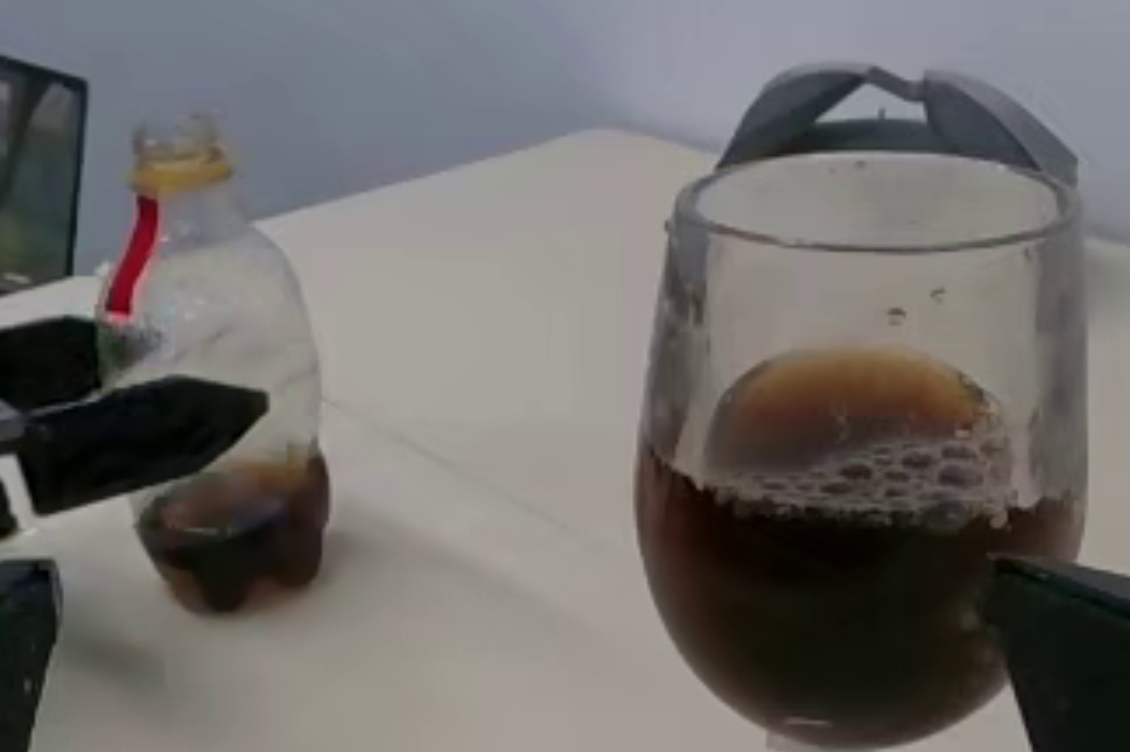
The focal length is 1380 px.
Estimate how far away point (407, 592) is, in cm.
43.6
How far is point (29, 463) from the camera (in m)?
0.371
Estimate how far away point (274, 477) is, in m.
0.424
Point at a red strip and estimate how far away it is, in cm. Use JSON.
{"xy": [131, 271], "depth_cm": 40.4}
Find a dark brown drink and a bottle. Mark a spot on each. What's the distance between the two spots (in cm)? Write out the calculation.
Dark brown drink: pixel (232, 540), depth ~ 42.5 cm
Bottle: pixel (201, 295), depth ~ 40.3 cm
Gap across the image ~ 7.3 cm
Depth gap = 42.5 - 40.3 = 2.2 cm
Total distance = sqrt(gap across the image**2 + depth gap**2) = sqrt(7.3**2 + 2.2**2) = 7.6 cm
